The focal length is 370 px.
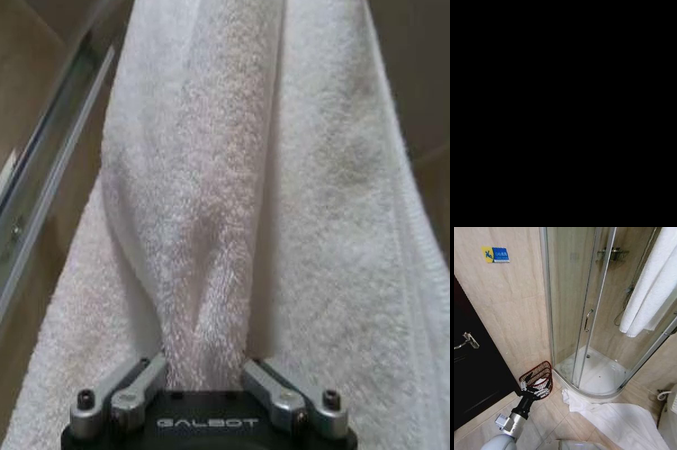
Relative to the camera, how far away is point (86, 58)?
568 millimetres

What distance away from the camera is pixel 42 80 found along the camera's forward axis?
94.8 cm

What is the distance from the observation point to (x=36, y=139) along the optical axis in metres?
0.461

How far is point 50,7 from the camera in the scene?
965mm

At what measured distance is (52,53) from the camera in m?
0.999

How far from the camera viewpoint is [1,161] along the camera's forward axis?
81.4 cm

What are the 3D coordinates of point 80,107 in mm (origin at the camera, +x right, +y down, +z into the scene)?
(-202, -123, 487)

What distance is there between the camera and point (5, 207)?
404mm

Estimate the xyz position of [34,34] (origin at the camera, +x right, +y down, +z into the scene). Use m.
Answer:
(-0.541, -0.407, 0.972)

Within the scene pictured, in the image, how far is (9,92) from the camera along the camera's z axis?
0.875 meters

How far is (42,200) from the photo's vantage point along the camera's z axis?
0.398 m

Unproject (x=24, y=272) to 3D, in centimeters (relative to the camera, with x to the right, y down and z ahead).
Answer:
(-20.8, 3.7, 35.3)
